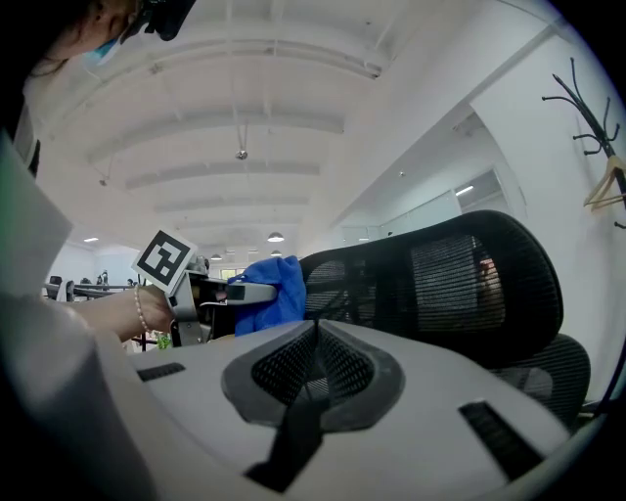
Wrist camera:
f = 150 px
Need depth of point (328, 271) from the camera.

The depth is 0.25 metres.

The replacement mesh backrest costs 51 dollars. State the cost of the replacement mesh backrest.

The replacement mesh backrest costs 51 dollars.

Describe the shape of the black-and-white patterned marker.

The marker is square.

How far from the camera would you say the cloth located at (288, 294) is?

Somewhere near 0.22 metres.

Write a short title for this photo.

Wiping an office chair with a gripper

From this vantage point, how far off is point (274, 178)?

Roughly 3.56 metres from the viewpoint.

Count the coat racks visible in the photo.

There is one coat rack.

Tell me whether point (209, 172) is closer to the camera than point (316, 186).

yes

